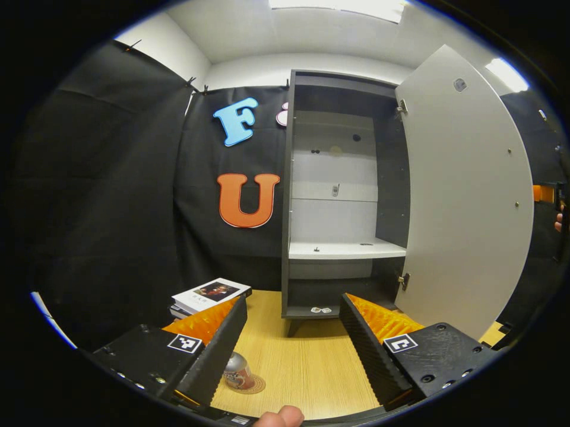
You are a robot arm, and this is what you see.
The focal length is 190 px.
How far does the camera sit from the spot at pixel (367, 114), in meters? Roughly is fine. Estimated at 0.63 m.
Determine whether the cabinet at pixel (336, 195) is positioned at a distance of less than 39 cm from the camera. no
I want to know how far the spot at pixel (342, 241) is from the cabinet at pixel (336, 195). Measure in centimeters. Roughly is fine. Best guess: 20 cm.
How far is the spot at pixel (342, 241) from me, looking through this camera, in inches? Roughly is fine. The camera is 24 in from the spot at pixel (342, 241).
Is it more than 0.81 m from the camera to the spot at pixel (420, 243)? no
